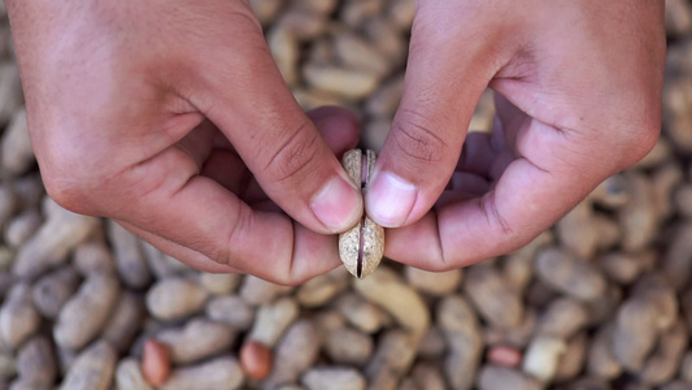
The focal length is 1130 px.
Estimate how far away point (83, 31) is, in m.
0.305
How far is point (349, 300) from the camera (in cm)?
46.3
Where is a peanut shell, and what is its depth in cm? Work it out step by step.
Position in the image: (366, 230)
Endpoints: (360, 150), (362, 277)
Span in the image = √((362 − 360)² + (277 − 150)²) = 127 px
True span ≈ 3.9 cm
Distance from the camera = focal length × true span ÷ span in the image = 1130 × 3.9 ÷ 127 = 34.7 cm
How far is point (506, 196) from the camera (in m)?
0.352
